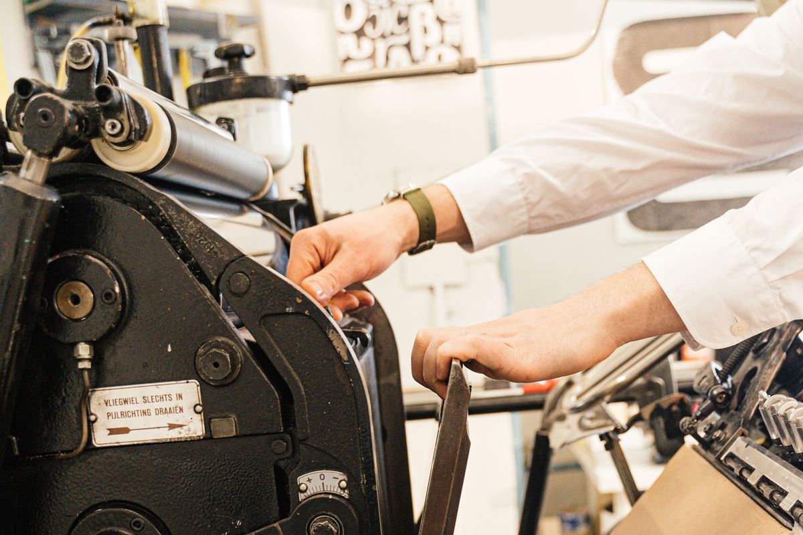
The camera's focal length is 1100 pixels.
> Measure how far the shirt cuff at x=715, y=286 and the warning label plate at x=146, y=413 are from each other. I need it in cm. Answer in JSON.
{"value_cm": 46.3}
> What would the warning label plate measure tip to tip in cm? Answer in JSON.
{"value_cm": 8.6}
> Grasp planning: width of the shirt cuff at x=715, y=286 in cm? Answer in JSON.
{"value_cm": 9.9}
